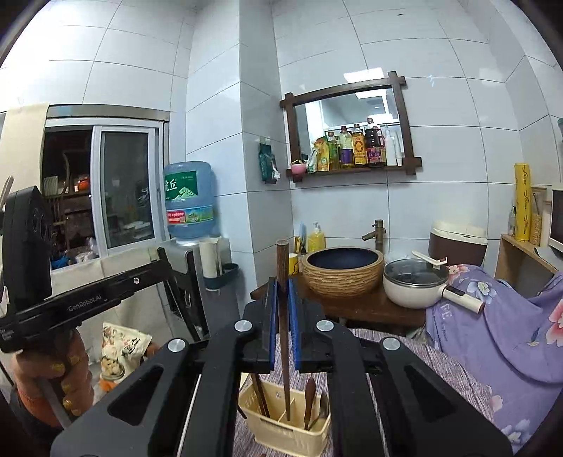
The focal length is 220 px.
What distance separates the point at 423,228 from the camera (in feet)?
3.155

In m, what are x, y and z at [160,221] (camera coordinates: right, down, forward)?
(-0.717, -0.030, 1.146)

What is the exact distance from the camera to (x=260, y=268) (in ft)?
3.637

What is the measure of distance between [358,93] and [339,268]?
0.986 meters

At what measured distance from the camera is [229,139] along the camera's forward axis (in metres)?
1.022

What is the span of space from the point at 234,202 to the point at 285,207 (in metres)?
0.346

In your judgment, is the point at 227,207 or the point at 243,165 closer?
the point at 243,165

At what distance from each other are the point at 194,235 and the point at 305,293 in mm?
605

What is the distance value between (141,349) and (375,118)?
1.474 m

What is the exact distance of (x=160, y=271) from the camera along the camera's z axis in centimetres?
16.6

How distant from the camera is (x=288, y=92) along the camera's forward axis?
120.1cm

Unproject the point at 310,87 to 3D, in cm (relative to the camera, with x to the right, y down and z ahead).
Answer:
(18.2, -87.3, 114.5)

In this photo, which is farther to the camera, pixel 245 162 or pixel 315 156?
pixel 315 156

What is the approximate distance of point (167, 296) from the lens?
3.611ft

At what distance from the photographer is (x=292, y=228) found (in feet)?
4.463

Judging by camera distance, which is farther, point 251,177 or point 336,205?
point 336,205

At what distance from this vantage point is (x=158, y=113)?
40.93 inches

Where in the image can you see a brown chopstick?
(284, 334)
